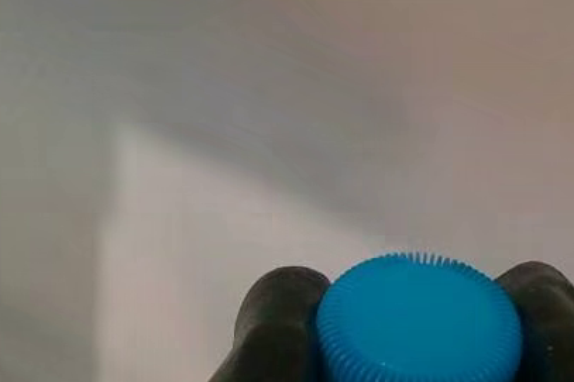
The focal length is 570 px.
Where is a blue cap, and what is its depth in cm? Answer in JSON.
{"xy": [420, 336], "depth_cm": 7.6}
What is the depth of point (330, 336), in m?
0.077
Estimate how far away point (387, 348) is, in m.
0.075
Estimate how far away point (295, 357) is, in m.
0.069
